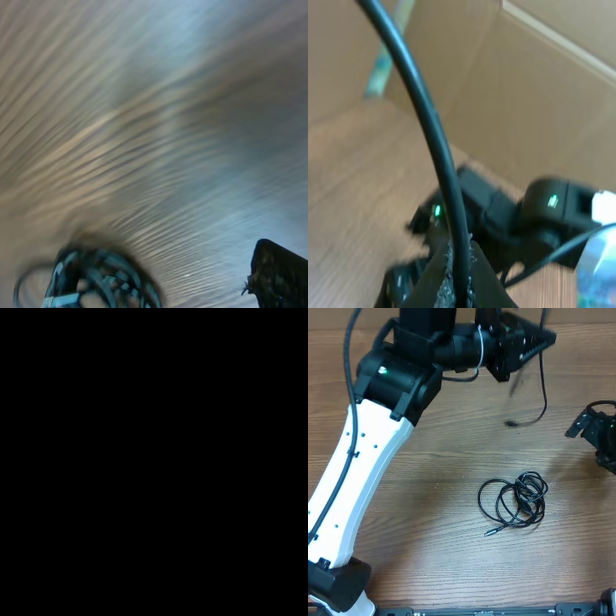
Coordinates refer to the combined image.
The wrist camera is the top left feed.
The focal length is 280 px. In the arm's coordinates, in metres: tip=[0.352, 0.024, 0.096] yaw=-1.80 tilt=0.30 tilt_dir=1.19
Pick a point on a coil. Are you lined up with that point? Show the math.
Coil: at (95, 278)
Going straight down, the gripper lands at: (164, 148)
Error right in the picture ~ -0.047 m
Error up in the picture ~ -0.115 m
Picture right, in the arm's axes = (cos(yaw), sin(yaw)) = (cos(-1.80), sin(-1.80)) = (-0.227, -0.974)
Picture up, in the arm's axes = (-sin(yaw), cos(yaw)) = (0.974, -0.227)
Move = error right * picture right + error up * picture up = -0.047 * (-0.227, -0.974) + (-0.115) * (0.974, -0.227) = (-0.101, 0.072) m
New position = tip + move = (0.352, 0.024) + (-0.101, 0.072) = (0.251, 0.096) m
Distance to move = sqrt((-0.101)**2 + 0.072**2) = 0.124 m
Lined up (within 0.02 m)? 0.124 >= 0.02, so no
